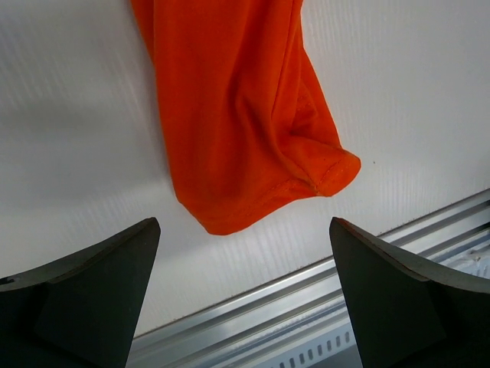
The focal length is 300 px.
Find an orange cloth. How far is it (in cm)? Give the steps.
Pixel: (253, 142)
Edges: (161, 123), (313, 69)
Apparent size = sqrt((313 - 161)**2 + (123 - 69)**2) = 161 px
Physical size ~ 9.8 cm
Depth = focal length * physical size / apparent size = 300 * 9.8 / 161 = 18.3 cm
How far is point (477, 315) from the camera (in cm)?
5.5
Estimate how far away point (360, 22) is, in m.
0.193
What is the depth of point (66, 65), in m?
0.154
